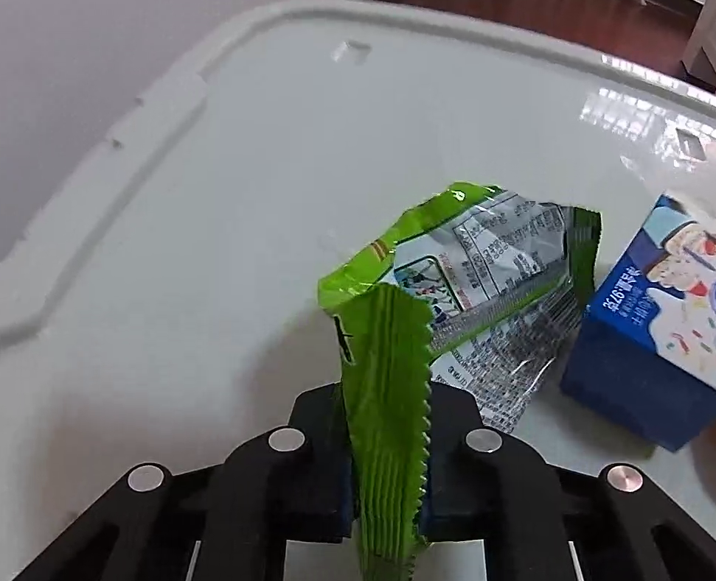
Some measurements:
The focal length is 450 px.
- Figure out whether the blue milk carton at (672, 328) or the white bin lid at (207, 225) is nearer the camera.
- the blue milk carton
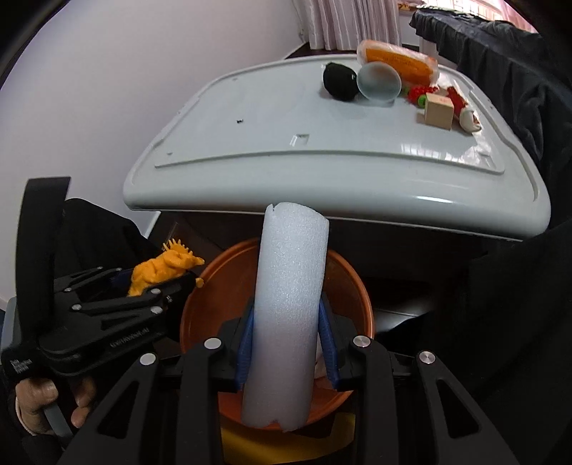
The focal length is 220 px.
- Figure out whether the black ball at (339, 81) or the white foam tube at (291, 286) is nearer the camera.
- the white foam tube
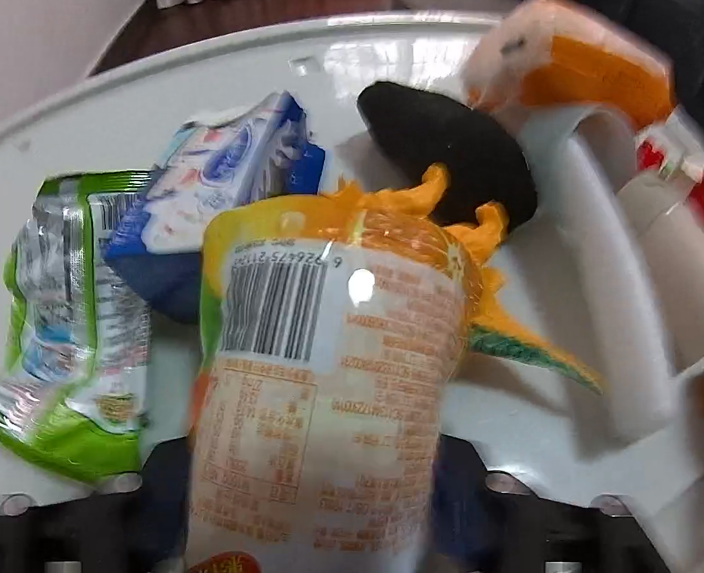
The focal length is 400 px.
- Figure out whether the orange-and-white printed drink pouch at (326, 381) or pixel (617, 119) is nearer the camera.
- the orange-and-white printed drink pouch at (326, 381)
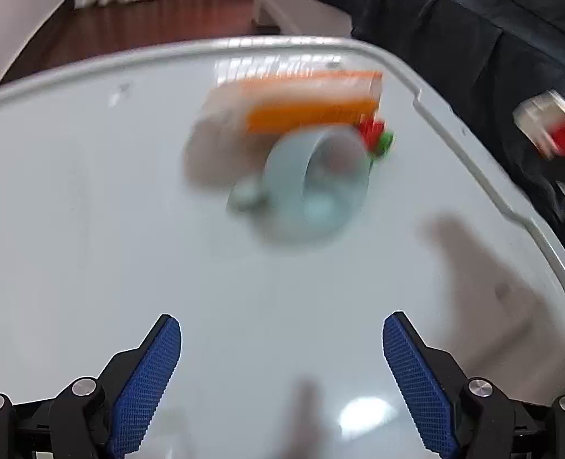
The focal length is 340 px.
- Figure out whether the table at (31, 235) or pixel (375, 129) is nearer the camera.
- the table at (31, 235)
